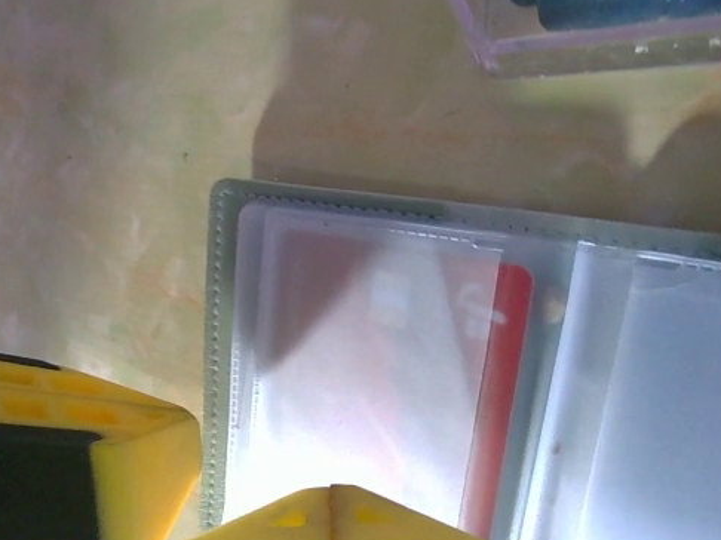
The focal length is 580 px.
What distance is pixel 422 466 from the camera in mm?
117

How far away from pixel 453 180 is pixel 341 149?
27 millimetres

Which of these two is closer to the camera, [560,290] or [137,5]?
[560,290]

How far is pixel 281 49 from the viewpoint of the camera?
13.2 centimetres

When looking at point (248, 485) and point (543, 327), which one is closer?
point (543, 327)

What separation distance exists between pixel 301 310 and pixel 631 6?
0.080 m

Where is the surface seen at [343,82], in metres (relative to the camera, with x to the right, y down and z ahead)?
(-0.004, -0.040, 0.125)

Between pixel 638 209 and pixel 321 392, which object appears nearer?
pixel 638 209

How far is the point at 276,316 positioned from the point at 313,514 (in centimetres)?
5.8

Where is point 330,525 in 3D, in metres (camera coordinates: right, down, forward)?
(-0.004, 0.034, 0.075)

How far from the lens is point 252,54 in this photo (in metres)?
0.136

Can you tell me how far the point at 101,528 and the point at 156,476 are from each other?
0.015 metres

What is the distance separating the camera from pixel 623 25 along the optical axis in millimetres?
93

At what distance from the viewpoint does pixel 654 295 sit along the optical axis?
0.312 ft

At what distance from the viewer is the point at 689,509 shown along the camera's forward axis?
0.095 meters

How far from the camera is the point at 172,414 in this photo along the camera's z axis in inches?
4.87

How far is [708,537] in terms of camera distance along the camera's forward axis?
0.310 feet

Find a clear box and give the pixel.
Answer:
(613, 25)
